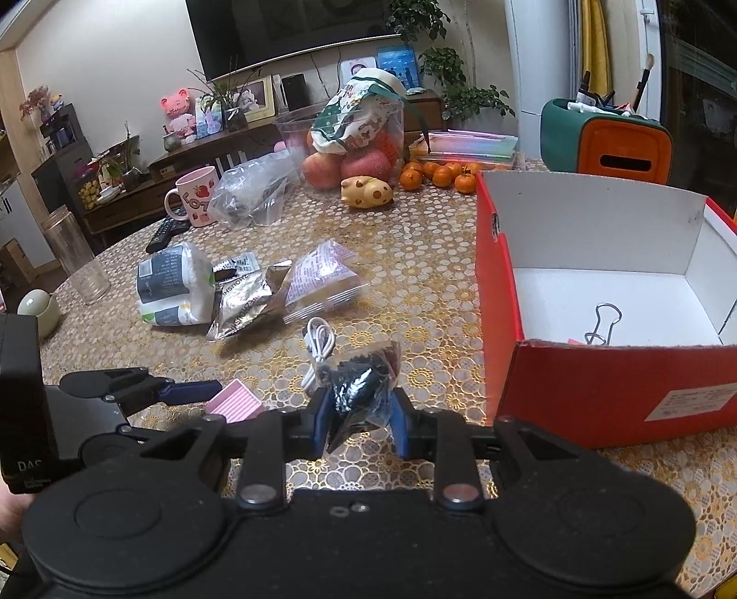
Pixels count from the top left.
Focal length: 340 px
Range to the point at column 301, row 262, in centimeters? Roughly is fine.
Around 33 cm.
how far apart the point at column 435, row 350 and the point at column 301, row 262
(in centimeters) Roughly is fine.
Around 16 cm.
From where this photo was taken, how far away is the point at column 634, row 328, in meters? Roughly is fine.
Around 0.24 m.
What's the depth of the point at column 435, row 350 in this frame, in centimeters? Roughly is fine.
Around 27 cm.
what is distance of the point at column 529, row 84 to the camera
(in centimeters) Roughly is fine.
Around 118 cm.
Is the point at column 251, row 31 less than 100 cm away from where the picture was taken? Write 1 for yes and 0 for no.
0
